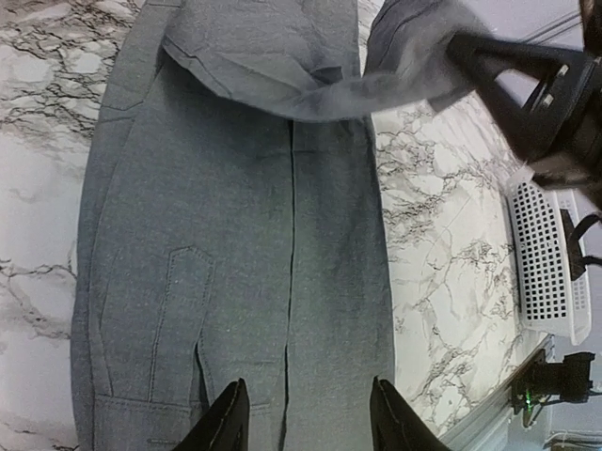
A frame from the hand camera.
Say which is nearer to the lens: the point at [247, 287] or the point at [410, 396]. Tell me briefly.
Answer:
Looks like the point at [247, 287].
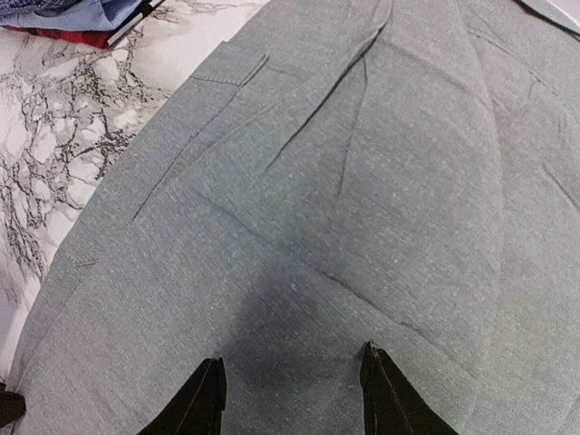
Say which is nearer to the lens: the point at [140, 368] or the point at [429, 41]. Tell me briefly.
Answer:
Looks like the point at [140, 368].
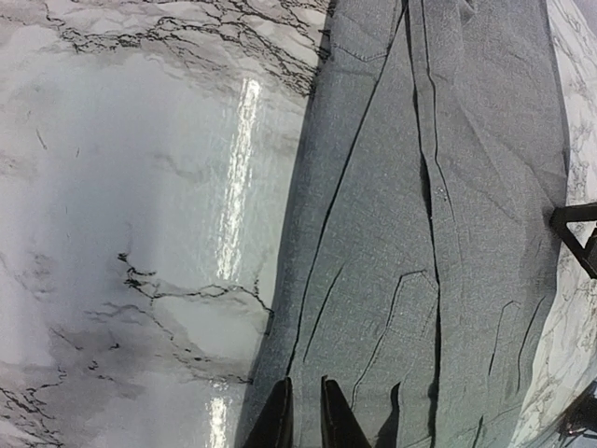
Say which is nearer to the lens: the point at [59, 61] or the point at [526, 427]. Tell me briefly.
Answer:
Looks like the point at [59, 61].
